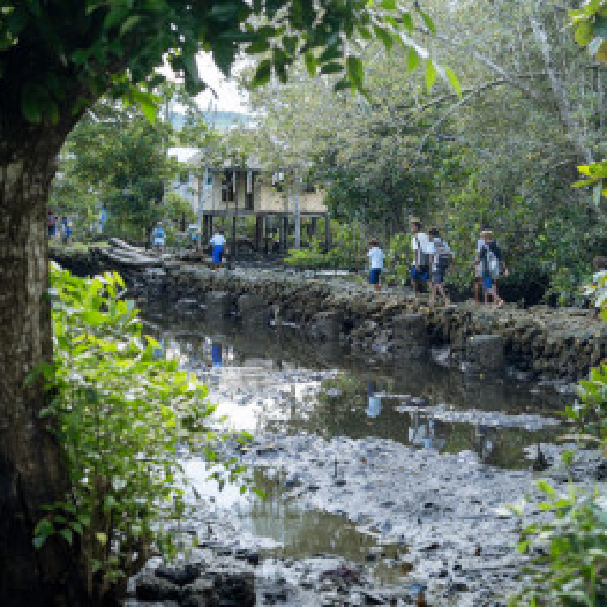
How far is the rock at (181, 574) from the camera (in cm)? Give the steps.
Edge pixels: (155, 575), (201, 571)
Actual size ~ 27.1 cm
Apparent size = sqrt((201 - 155)**2 + (575 - 571)**2) = 46 px
Focal length ~ 940 px
Distance = focal length * actual size / apparent size = 940 * 27.1 / 46 = 553.8 cm
